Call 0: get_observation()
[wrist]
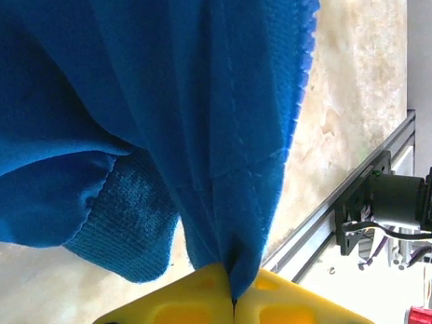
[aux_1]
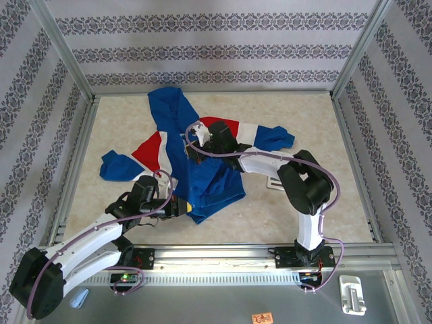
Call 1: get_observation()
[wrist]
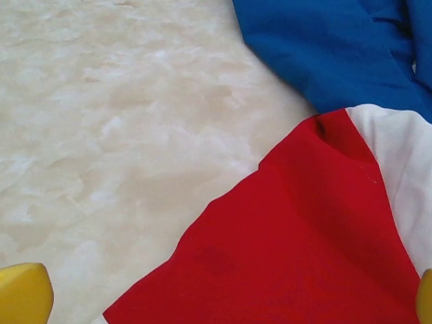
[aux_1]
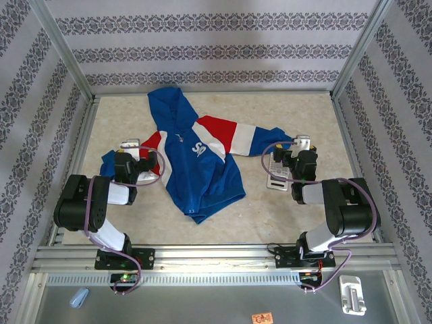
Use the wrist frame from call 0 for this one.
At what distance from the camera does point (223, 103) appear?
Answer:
6.9 centimeters
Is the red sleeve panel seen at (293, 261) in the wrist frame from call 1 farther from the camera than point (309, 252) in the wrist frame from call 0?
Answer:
No
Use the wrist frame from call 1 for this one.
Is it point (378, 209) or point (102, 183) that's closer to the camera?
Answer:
Point (378, 209)
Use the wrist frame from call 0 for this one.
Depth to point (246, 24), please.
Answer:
6.3 centimeters
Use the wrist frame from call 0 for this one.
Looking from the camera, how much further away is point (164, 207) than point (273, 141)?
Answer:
8.4 centimeters
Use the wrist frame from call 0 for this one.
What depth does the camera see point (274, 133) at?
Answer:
6.9 centimeters
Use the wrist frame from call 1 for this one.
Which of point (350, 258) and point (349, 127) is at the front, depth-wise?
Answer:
Point (350, 258)
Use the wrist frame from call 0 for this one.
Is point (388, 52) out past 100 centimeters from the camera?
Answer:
No
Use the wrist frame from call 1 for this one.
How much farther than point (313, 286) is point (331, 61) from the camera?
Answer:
10.8 centimeters
